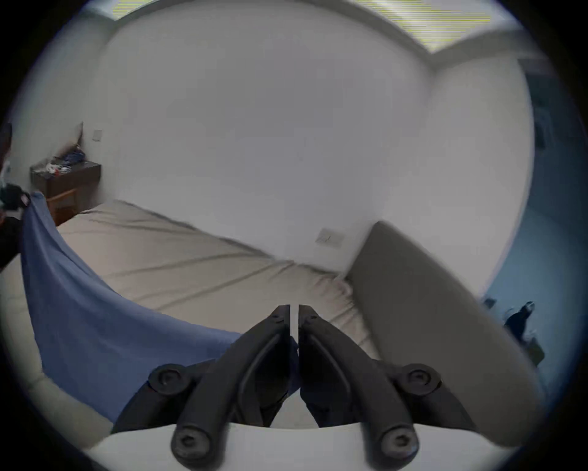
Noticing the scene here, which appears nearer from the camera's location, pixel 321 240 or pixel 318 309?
pixel 318 309

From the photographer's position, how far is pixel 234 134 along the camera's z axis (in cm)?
85.9

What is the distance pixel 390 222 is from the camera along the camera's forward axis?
1144 mm

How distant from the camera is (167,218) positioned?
39.52 inches

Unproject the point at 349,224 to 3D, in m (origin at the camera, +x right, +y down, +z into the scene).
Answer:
(0.378, -0.077, 1.141)

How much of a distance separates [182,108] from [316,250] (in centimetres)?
130.9

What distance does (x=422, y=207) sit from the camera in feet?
2.824

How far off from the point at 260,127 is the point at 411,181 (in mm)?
1073

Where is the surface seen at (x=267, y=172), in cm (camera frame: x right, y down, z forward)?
(-15.4, -36.9, 96.9)

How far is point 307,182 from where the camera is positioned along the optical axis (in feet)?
3.317

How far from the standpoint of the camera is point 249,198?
101.9 centimetres

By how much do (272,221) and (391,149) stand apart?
36.88 inches

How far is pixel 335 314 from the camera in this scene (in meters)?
0.870

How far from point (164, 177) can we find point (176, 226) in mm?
344

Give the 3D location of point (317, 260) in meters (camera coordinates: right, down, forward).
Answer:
(0.168, 0.175, 1.228)

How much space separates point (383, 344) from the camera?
0.662 m

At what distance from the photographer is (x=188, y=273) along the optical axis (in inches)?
28.03

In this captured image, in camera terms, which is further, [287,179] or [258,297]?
[287,179]

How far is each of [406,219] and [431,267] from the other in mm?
501

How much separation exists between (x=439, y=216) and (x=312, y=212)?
76.2cm
